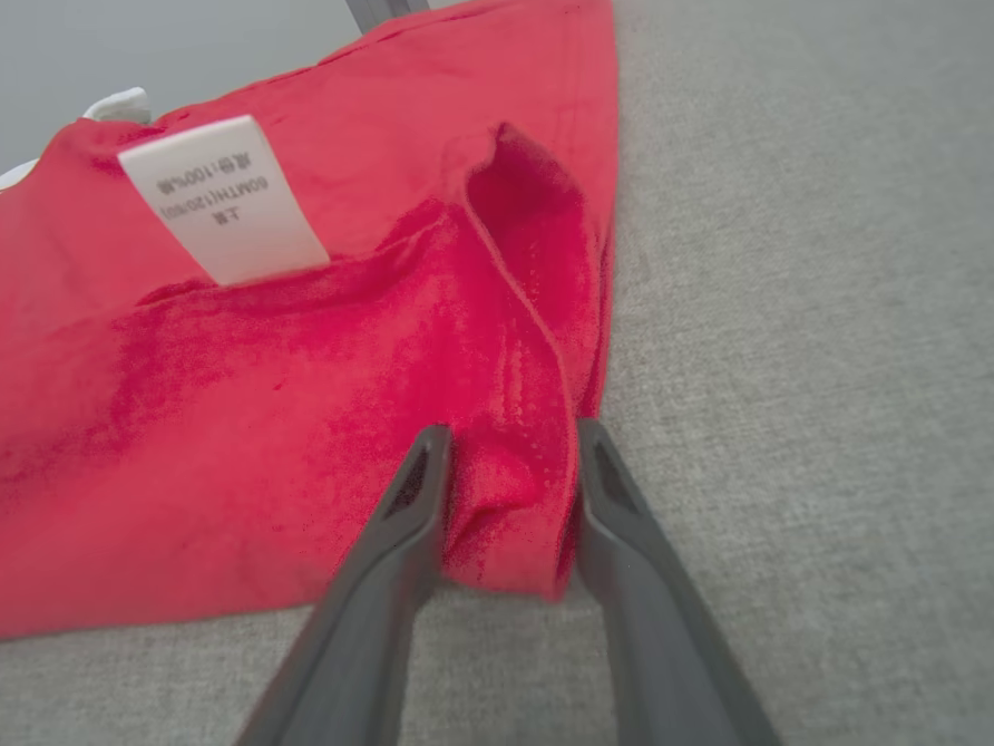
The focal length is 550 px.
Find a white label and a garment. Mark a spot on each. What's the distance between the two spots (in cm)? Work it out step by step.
White label: at (208, 178), depth ≈ 10.3 cm
Garment: at (105, 454), depth ≈ 13.0 cm
Gap in the image plane ≈ 6.8 cm
Depth gap = 13.0 − 10.3 = 2.7 cm
Distance = √(gap in the image plane² + depth gap²) = √(6.8² + 2.7²) = 7.3 cm
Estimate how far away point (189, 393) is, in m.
0.131
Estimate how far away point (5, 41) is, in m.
0.490
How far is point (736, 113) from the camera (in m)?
0.142
